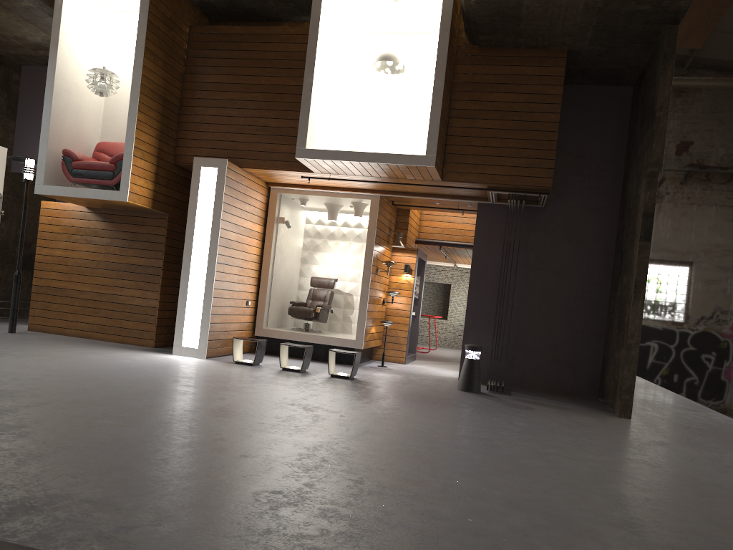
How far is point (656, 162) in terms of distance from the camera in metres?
8.10

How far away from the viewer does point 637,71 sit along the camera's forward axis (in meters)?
9.62

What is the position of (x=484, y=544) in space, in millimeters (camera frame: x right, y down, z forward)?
(586, 1183, 3153)

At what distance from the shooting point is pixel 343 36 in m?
10.1

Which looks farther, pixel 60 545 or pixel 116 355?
pixel 116 355

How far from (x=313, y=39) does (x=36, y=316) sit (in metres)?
6.67

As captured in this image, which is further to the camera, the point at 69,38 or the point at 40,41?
the point at 40,41

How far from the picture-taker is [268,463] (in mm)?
4200

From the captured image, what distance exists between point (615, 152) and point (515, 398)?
14.5 ft

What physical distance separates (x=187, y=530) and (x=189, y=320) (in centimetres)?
720

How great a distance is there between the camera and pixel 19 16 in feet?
33.3

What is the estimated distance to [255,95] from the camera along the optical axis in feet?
33.3

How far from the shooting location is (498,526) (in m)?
3.45

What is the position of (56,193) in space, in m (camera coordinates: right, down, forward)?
(-4.69, -1.72, 9.59)

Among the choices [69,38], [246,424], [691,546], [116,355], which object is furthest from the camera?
[69,38]

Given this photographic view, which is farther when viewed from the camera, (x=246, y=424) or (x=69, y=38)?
(x=69, y=38)

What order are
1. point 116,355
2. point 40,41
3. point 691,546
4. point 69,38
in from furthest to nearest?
point 40,41, point 69,38, point 116,355, point 691,546

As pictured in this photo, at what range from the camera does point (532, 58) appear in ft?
30.3

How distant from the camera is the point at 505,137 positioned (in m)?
9.29

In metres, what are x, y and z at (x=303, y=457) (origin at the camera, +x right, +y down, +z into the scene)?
(-0.44, 1.06, 4.45)

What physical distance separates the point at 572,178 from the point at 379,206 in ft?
10.6

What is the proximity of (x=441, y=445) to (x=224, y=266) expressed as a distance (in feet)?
18.9

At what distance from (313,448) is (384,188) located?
21.8 feet
